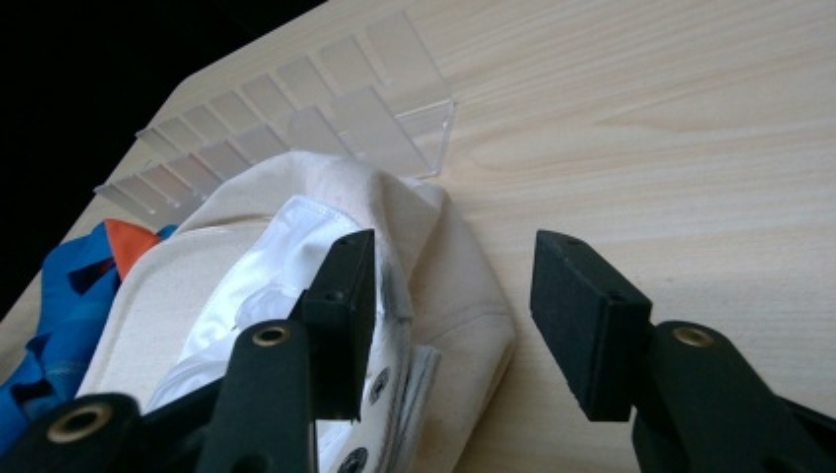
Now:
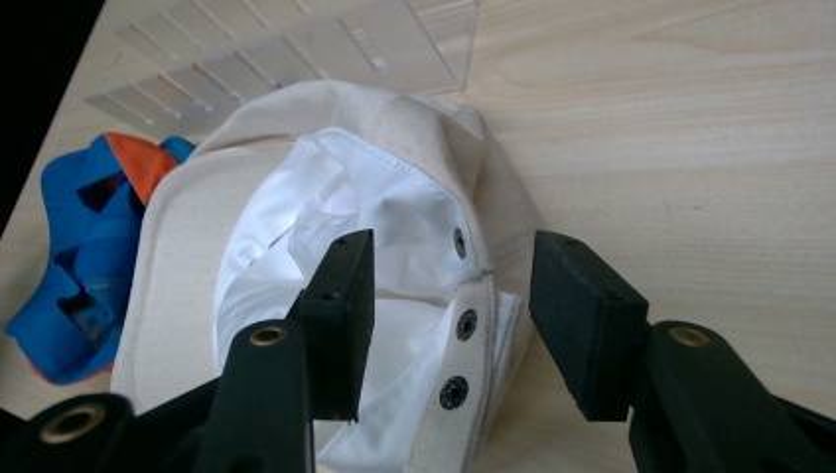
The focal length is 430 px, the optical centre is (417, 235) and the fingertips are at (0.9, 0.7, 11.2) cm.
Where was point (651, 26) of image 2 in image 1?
[611, 112]
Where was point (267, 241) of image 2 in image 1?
[231, 323]
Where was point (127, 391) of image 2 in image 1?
out of view
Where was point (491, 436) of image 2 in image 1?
out of view
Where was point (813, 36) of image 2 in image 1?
[764, 113]
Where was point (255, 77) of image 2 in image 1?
[245, 166]
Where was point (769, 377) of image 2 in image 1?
out of view
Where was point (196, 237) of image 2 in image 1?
[162, 318]
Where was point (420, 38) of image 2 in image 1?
[395, 130]
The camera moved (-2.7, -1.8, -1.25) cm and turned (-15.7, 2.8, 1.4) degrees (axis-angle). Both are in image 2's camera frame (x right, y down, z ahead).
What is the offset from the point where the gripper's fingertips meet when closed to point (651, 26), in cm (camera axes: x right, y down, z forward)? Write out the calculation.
Match in image 1: (611, 112)
Lens distortion: small
With the camera's turn undone = (611, 112) rotated by (15.7, -2.8, -1.4) degrees = (604, -31)
Shift in y = -31 - 26 = -57 px
Pixels from centre = -31 - 235 = -266 px
Depth = (focal length · move down - pixels from centre · move ahead) / shift = (430 · (-1.8) - (-266) · (-1.25)) / (-57) = (-774 - 332.5) / (-57) = -1106.5 / (-57) = 19.4 cm
Right of the camera = (x - centre x) · depth / focal length = (651 - 417) · 19.4 / 430 = 10.6 cm
Down from the camera = (y - centre y) · depth / focal length = (26 - 235) · 19.4 / 430 = -9.4 cm
From the fingertips = (right, down, depth) - fingertips = (10.6, -9.4, 19.4) - (0.9, 0.7, 11.2) = (9.7, -10.1, 8.2) cm
Between the fingers? no
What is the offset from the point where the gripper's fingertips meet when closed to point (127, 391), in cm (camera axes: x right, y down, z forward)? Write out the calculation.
Match in image 1: out of view, so can't triangulate
Depth ≈ 24.4 cm
Right of the camera ≈ -16.7 cm
Down from the camera ≈ 8.9 cm
From the fingertips = (right, down, depth) - fingertips = (-16.7, 8.9, 24.4) - (0.9, 0.7, 11.2) = (-17.6, 8.2, 13.2) cm
Between the fingers? no
